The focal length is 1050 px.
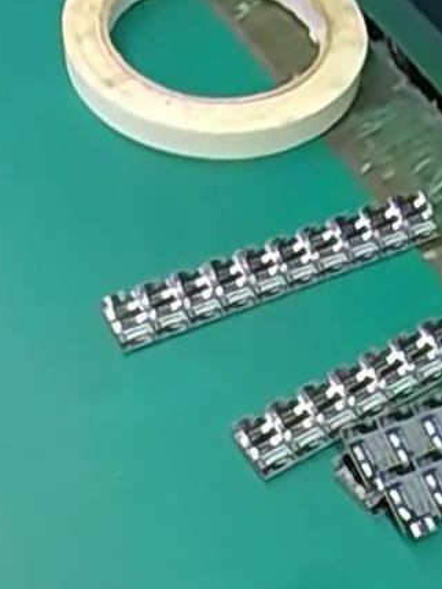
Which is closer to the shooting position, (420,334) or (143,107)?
(420,334)

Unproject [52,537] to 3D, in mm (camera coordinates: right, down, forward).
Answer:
(-43, 63, 269)

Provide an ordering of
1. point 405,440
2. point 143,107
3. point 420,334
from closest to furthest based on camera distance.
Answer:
1. point 405,440
2. point 420,334
3. point 143,107

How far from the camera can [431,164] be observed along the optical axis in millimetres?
360

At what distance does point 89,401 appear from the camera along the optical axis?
29.6 centimetres

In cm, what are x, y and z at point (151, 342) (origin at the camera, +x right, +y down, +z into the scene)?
(-2.0, 1.4, 30.8)

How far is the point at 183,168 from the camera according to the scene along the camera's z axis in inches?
13.87

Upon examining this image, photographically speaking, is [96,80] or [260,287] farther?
[96,80]

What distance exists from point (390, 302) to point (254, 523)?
8.5cm

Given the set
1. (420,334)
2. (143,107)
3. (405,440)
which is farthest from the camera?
(143,107)

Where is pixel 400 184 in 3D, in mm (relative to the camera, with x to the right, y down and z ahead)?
(59, -36, 353)

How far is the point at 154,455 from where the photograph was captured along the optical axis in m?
0.285

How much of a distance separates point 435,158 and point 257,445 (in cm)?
13.1

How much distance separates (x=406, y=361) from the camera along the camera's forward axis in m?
0.305

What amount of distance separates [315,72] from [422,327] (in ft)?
0.344

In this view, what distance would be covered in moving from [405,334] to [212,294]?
59 mm

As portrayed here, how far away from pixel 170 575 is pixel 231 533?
0.020 metres

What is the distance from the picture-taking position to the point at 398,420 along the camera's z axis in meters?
0.284

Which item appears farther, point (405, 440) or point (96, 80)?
point (96, 80)

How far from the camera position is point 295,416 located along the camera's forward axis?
29.1cm

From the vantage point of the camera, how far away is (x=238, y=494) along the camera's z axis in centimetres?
27.9

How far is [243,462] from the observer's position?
0.285m

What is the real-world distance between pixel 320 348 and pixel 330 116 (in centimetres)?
9.5
